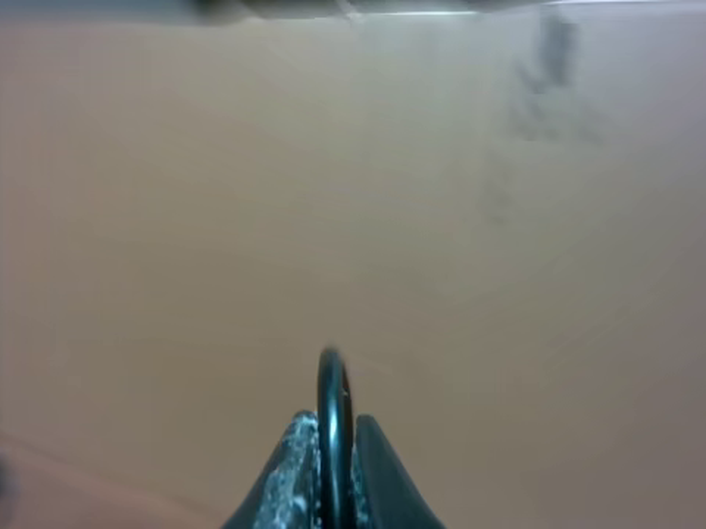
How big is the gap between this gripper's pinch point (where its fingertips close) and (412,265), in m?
0.51

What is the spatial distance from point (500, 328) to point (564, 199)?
0.17m

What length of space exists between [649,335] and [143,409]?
72.8 centimetres

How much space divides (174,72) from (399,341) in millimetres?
477

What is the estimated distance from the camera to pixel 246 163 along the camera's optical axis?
640mm

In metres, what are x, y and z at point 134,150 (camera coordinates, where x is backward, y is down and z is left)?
(-0.690, -0.167, 0.320)

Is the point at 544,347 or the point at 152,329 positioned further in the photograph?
the point at 152,329

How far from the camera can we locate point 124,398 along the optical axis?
778 mm

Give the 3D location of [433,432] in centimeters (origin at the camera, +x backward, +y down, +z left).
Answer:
(-62.8, 22.1, -10.5)

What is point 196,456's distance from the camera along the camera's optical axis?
75.2 centimetres

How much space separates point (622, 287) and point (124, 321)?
70.1 cm

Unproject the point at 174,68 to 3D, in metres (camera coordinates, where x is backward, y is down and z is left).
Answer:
(-0.648, -0.270, 0.246)

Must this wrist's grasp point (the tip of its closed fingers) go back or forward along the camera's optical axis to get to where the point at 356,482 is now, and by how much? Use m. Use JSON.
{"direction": "back", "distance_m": 0.022}

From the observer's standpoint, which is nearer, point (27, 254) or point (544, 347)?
point (544, 347)

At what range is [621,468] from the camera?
562 millimetres

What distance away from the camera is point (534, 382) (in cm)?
57.6

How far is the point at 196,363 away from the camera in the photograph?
72.2cm

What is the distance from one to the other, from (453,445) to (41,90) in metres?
0.80

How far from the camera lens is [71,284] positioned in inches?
30.36

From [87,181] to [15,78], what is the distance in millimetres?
203

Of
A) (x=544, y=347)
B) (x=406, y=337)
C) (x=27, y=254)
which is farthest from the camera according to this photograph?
(x=27, y=254)

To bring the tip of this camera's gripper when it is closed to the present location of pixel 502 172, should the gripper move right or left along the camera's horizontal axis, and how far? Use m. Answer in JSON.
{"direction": "right", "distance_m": 0.172}

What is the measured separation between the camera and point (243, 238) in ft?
2.17

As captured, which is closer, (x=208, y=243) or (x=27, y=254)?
(x=208, y=243)

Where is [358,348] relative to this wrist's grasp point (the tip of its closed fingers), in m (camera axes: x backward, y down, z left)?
(-0.543, 0.078, -0.008)

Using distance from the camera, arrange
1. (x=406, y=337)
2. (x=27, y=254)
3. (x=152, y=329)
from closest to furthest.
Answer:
1. (x=406, y=337)
2. (x=152, y=329)
3. (x=27, y=254)

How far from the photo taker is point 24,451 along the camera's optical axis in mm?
853
